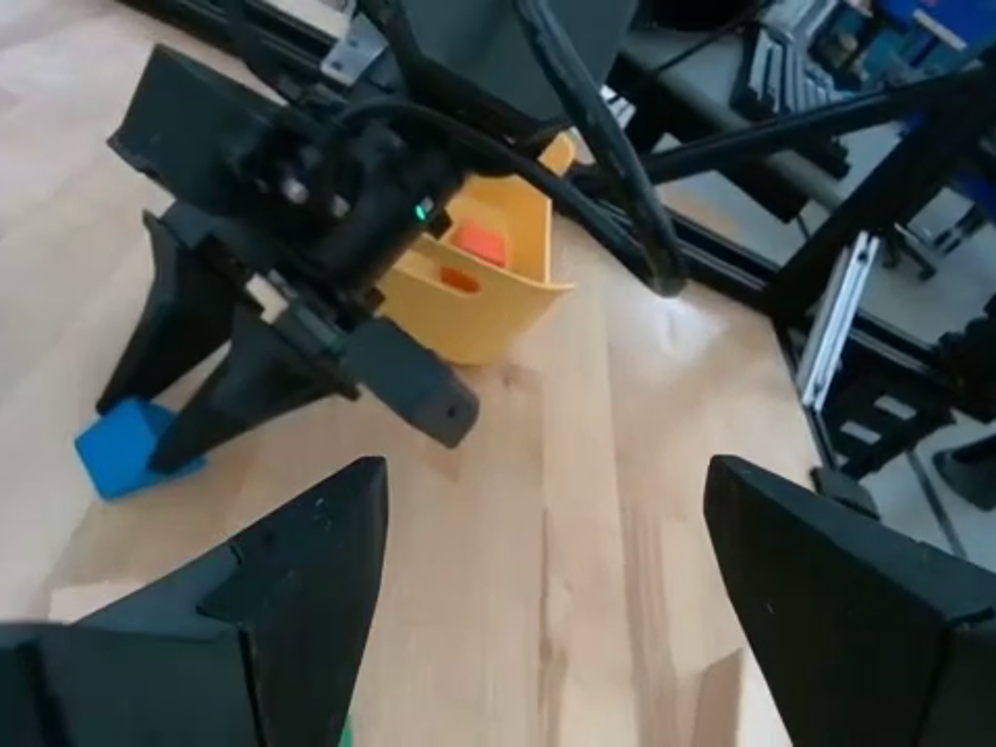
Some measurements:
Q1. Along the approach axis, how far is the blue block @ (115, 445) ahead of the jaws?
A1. ~12.7 cm

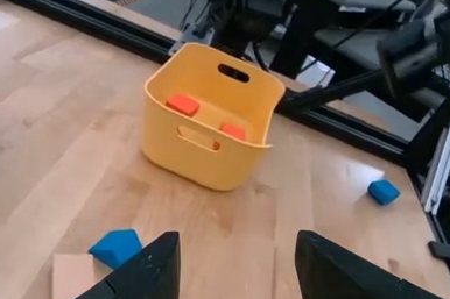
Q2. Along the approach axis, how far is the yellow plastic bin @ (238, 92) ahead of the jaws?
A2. ~44.6 cm

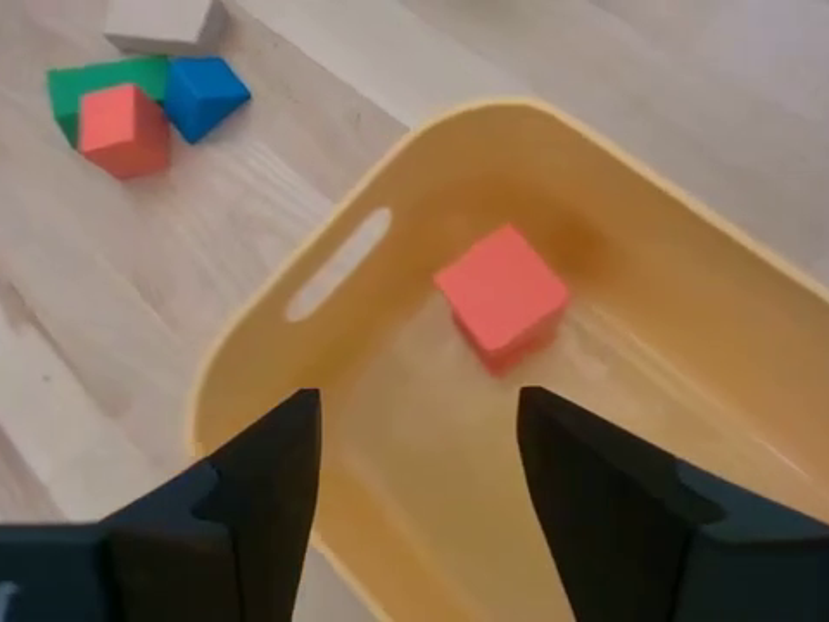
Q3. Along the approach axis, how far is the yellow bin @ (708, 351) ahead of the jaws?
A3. ~7.1 cm

